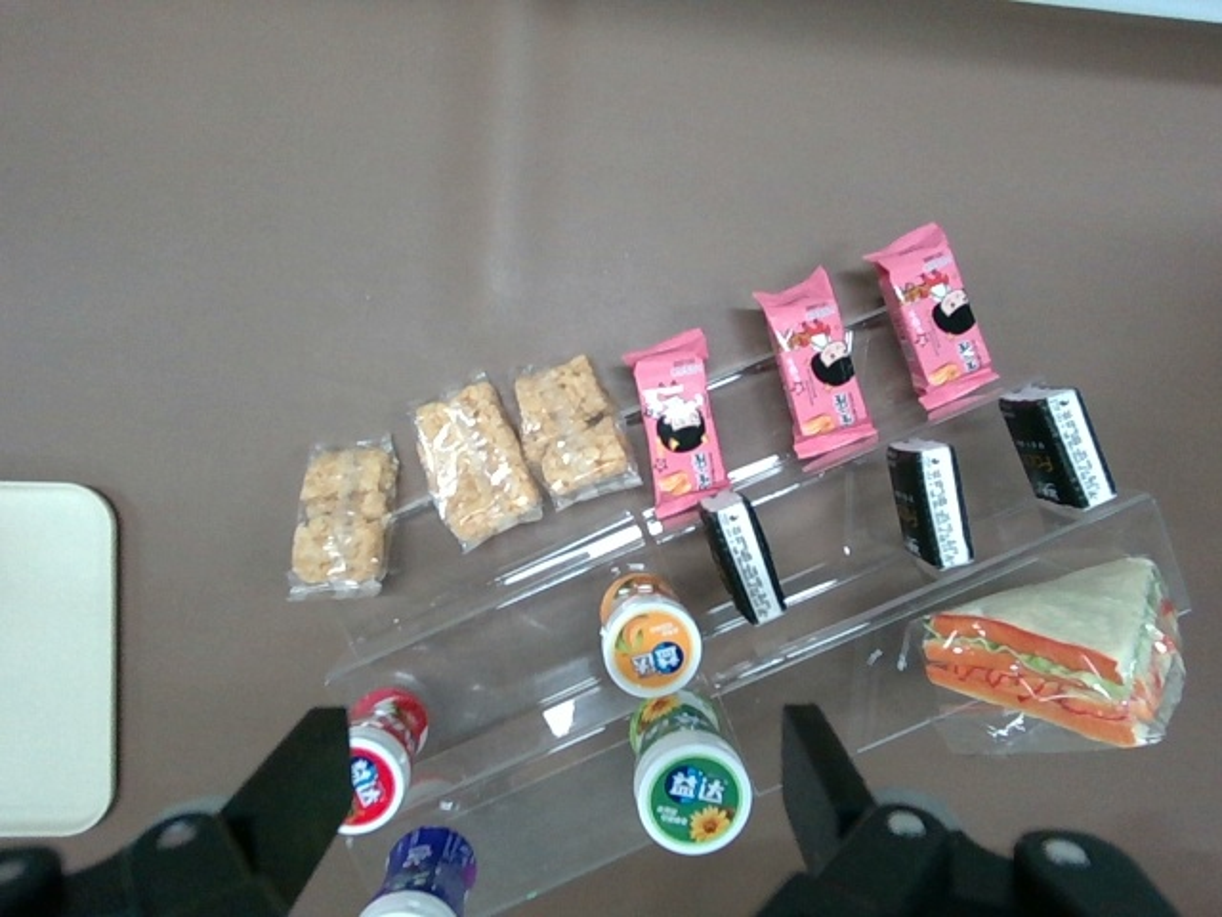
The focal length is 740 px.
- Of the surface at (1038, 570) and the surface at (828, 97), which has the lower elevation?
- the surface at (828, 97)
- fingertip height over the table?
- 41.8cm
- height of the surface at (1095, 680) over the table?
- 24.4cm
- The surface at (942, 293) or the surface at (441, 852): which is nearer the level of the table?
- the surface at (942, 293)
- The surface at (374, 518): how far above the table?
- 3.6cm
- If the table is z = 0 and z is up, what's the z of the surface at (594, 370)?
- 1.9cm
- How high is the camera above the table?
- 57.1cm
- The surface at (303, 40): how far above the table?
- 0.0cm
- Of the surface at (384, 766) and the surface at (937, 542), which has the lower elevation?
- the surface at (937, 542)
